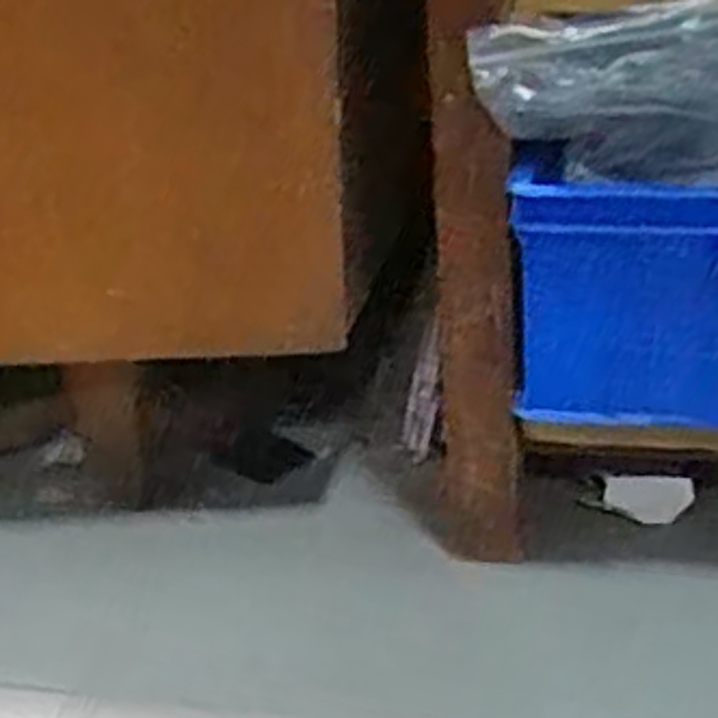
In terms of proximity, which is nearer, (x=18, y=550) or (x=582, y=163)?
(x=582, y=163)

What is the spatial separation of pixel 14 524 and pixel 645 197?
499mm

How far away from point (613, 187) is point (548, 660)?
1.008ft

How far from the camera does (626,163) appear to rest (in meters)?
0.725

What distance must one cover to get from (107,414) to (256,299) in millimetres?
272

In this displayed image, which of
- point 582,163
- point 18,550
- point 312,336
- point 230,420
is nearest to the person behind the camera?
point 582,163

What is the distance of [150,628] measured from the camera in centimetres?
84.3

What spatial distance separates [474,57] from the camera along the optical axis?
27.22 inches

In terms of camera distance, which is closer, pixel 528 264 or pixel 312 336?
pixel 528 264

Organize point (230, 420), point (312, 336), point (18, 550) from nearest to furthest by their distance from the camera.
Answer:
point (312, 336), point (18, 550), point (230, 420)

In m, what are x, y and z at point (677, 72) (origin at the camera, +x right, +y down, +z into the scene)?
(0.169, -0.150, 0.670)

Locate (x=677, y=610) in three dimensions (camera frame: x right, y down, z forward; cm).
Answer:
(20.6, 16.2, 78.1)

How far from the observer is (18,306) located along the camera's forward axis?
80.7cm

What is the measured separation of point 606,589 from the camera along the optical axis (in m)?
0.798

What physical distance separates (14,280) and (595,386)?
0.373 meters

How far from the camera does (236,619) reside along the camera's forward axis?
0.844m

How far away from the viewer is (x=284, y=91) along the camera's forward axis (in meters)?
0.733

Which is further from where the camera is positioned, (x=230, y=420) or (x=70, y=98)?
(x=230, y=420)

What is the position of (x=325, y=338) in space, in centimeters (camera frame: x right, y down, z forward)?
(-2.2, -1.3, 80.5)

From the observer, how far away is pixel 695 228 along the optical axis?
69.1cm

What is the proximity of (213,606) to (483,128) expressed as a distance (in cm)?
37.1

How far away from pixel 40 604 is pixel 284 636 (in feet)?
0.593

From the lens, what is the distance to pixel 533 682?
781 mm
